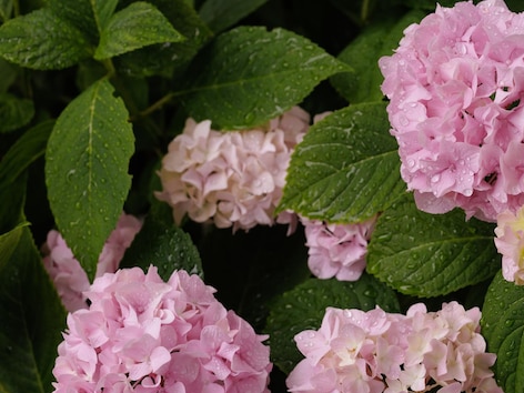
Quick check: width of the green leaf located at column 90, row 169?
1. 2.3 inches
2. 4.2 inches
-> 1. 2.3 inches
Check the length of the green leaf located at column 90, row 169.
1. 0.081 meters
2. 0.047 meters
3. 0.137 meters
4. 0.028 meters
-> 3. 0.137 meters
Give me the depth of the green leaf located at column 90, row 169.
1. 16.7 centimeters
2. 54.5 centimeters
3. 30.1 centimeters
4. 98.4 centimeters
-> 4. 98.4 centimeters
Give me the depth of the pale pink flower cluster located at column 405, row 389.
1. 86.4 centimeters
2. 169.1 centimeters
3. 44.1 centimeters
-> 1. 86.4 centimeters
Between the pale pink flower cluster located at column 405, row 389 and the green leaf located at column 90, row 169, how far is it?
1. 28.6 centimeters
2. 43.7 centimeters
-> 1. 28.6 centimeters
